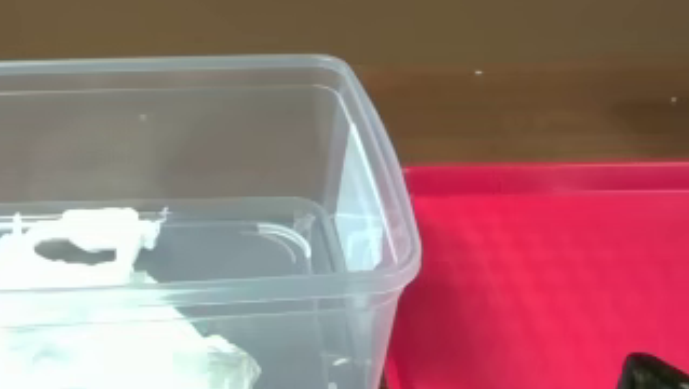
Who is nearer to the camera, the point at (x=575, y=113) or the napkin at (x=93, y=346)?
the napkin at (x=93, y=346)
From where this photo was taken, how far away is the red tray at (x=623, y=271)?
approx. 39.6 centimetres
Range to the point at (x=525, y=197)?
approx. 45.1 centimetres
